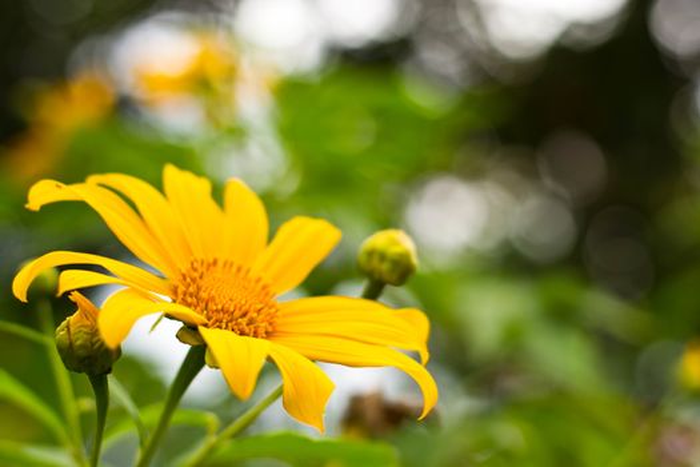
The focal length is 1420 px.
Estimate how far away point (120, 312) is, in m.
0.314
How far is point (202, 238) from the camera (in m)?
0.395
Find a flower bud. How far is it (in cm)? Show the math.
Position in the image: (84, 340)
Edge pixels: (70, 295), (95, 375)
Apparent span = sqrt((95 - 70)^2 + (375 - 295)^2) = 84 px
Real span ≈ 2.0 cm
Distance from the camera = focal length * real span / apparent span = 1420 * 2.0 / 84 = 33.8 cm
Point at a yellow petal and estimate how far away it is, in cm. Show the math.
Position in the image: (363, 359)
Edge pixels: (272, 336), (436, 386)
Apparent span = sqrt((436 - 272)^2 + (386 - 336)^2) = 171 px
Real span ≈ 4.2 cm
Distance from the camera = focal length * real span / apparent span = 1420 * 4.2 / 171 = 34.9 cm
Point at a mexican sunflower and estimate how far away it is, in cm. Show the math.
Position in the image: (232, 286)
Edge pixels: (32, 194), (436, 390)
Apparent span = sqrt((436 - 32)^2 + (390 - 194)^2) = 449 px
Real span ≈ 11.8 cm
Distance from the camera = focal length * real span / apparent span = 1420 * 11.8 / 449 = 37.3 cm
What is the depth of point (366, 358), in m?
0.342
